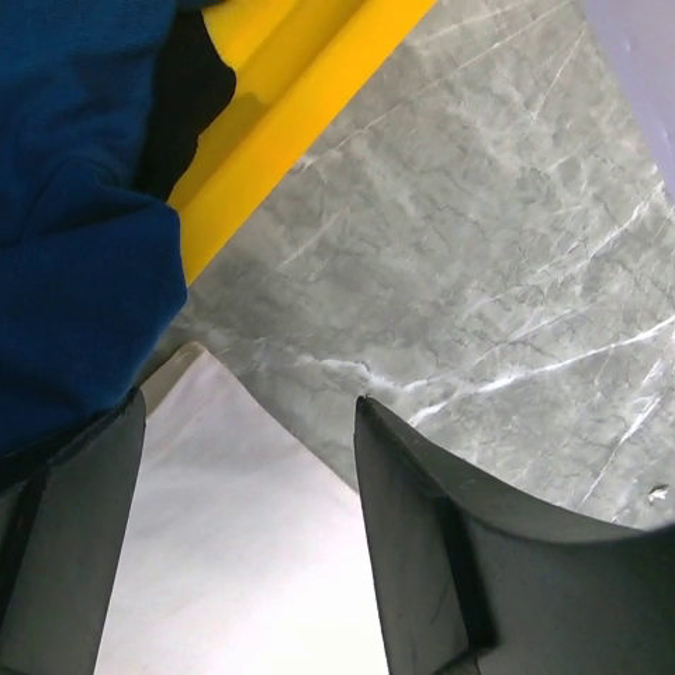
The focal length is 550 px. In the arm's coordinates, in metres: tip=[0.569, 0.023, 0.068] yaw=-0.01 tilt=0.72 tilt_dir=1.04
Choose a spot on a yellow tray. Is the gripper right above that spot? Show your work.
Yellow tray: pixel (319, 48)
Going straight down, the gripper lands at: (198, 356)
Gap right in the image: about 0.013 m
Gap up in the image: about 0.088 m
Image right, in the arm's axes = (cos(yaw), sin(yaw)) = (cos(-0.01), sin(-0.01)) = (1.000, -0.010)
Image up, in the arm's axes = (-sin(yaw), cos(yaw)) = (0.010, 1.000)
Move = gap right * image right + gap up * image up = 0.013 * (1.000, -0.010) + 0.088 * (0.010, 1.000) = (0.014, 0.088) m
Target = tip + move = (0.569, 0.023) + (0.014, 0.088) = (0.583, 0.111) m
Length of the move = sqrt(0.014^2 + 0.088^2) = 0.089 m
Lined up (within 0.02 m)? 0.089 >= 0.02, so no
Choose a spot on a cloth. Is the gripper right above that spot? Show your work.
Cloth: pixel (245, 575)
Going straight down, the gripper lands at: (198, 356)
Gap right in the image: about 0.018 m
Gap up in the image: about -0.099 m
Image right, in the arm's axes = (cos(yaw), sin(yaw)) = (cos(-0.01), sin(-0.01)) = (1.000, -0.010)
Image up, in the arm's axes = (-sin(yaw), cos(yaw)) = (0.010, 1.000)
Move = gap right * image right + gap up * image up = 0.018 * (1.000, -0.010) + (-0.099) * (0.010, 1.000) = (0.017, -0.099) m
Target = tip + move = (0.569, 0.023) + (0.017, -0.099) = (0.586, -0.076) m
Length of the move = sqrt(0.017^2 + (-0.099)^2) = 0.100 m
Lined up (within 0.02 m)? 0.100 >= 0.02, so no
